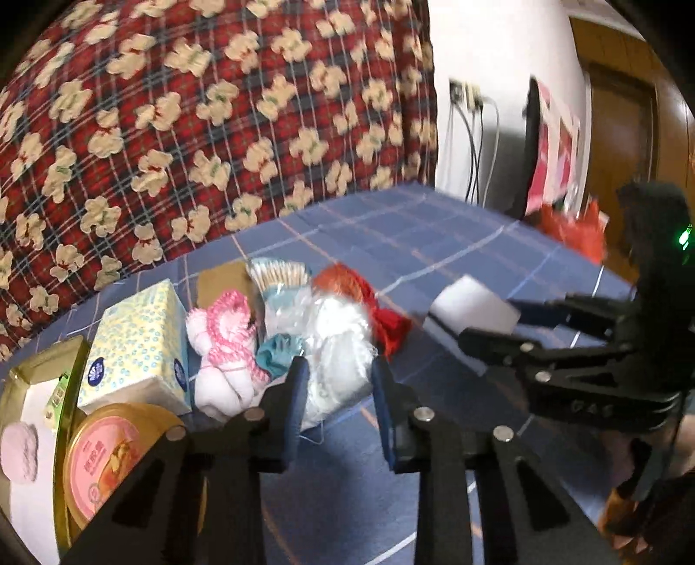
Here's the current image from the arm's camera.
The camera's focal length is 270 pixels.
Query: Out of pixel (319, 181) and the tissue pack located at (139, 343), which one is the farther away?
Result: Pixel (319, 181)
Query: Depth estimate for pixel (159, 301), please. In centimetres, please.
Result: About 20 cm
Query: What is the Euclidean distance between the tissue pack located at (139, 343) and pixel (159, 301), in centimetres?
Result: About 5 cm
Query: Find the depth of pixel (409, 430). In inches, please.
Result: About 3 in
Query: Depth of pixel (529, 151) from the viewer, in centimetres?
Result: About 56 cm
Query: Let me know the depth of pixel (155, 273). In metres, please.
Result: About 0.35 m
